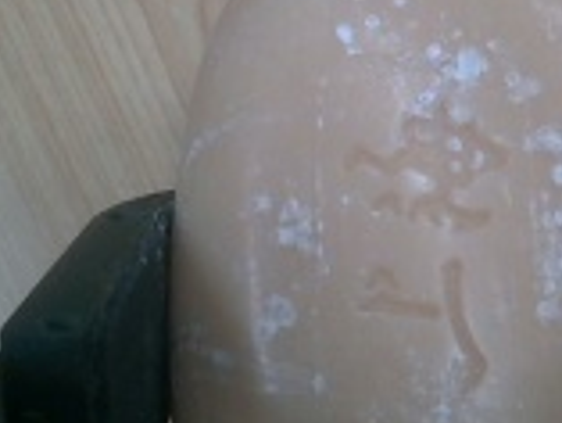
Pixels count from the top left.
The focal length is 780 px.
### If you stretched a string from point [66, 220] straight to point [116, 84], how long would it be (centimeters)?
~2.6 cm

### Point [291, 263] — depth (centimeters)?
~7.3 cm

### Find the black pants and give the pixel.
I can't spot any black pants.

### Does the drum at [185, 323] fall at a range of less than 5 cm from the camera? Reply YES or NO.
I can't find the drum in this picture.

